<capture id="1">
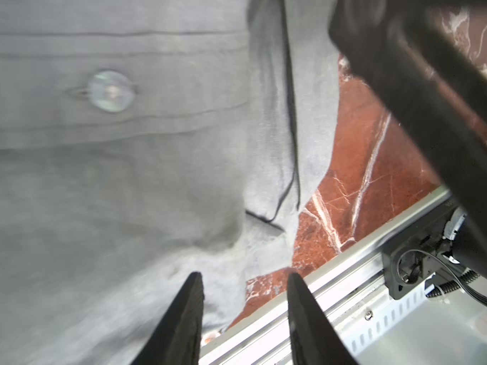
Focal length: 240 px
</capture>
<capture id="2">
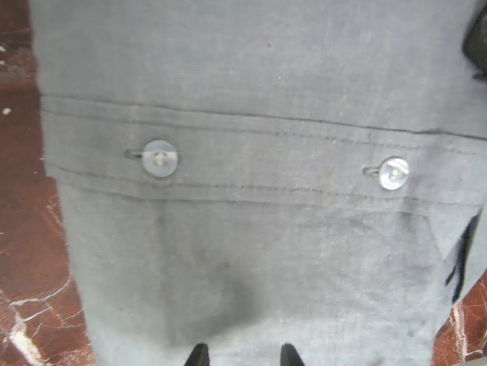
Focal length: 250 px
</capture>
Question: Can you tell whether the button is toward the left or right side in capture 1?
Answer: Left.

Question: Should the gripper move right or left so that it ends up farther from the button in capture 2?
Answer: Right.

